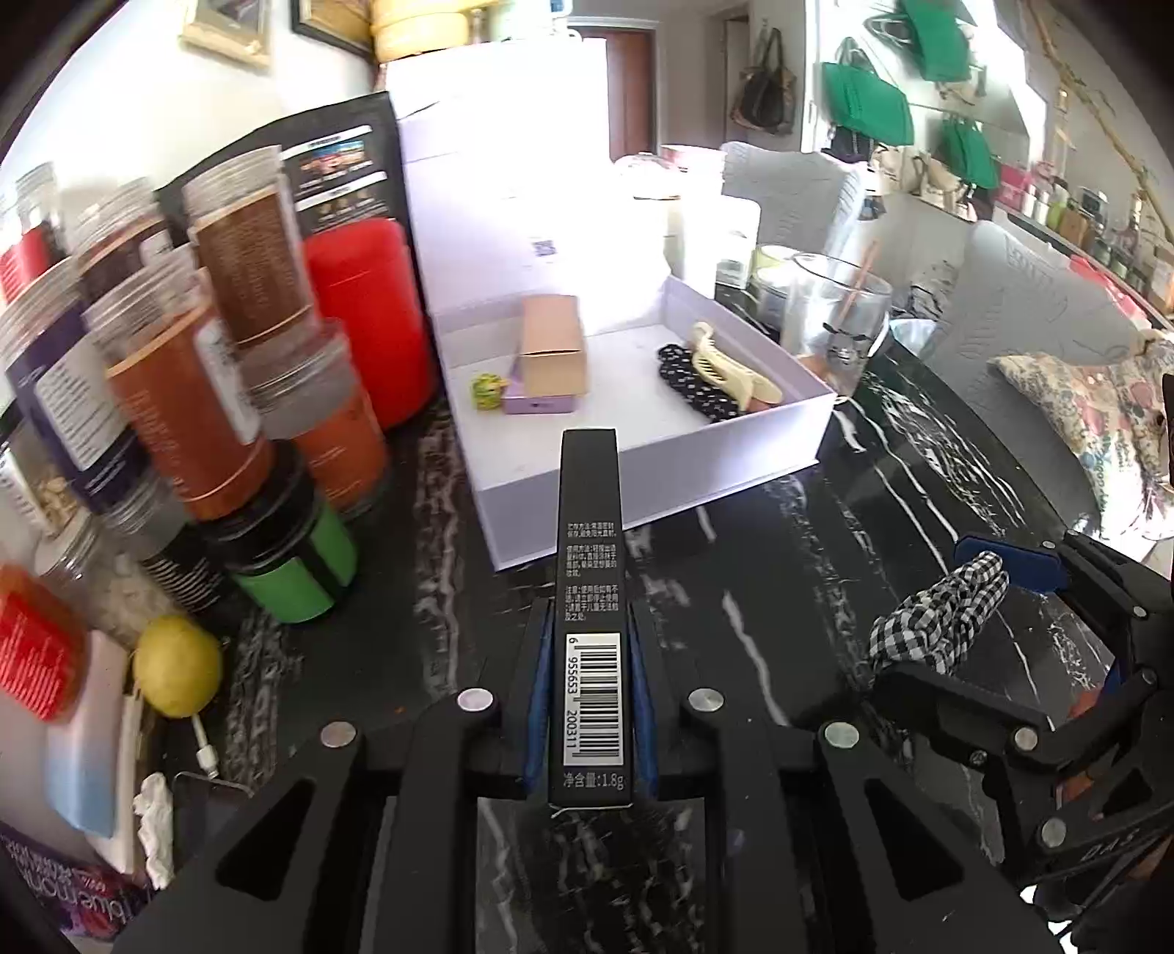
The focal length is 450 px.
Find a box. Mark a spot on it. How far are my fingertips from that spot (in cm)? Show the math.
Where the fingertips would meet: at (583, 614), depth ≈ 13.1 cm
Box: at (552, 362), depth ≈ 28.6 cm
Ahead = object depth - fingertip depth = 28.6 - 13.1 = 15.5 cm
Right of the fingertips ≈ -2.1 cm
Down from the fingertips ≈ -12.3 cm
Total distance = √(ahead² + right² + down²) = √(15.5² + (-2.1)² + (-12.3)²) = 19.9 cm
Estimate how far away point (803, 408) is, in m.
0.240
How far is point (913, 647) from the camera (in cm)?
9.3
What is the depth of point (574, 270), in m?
0.362
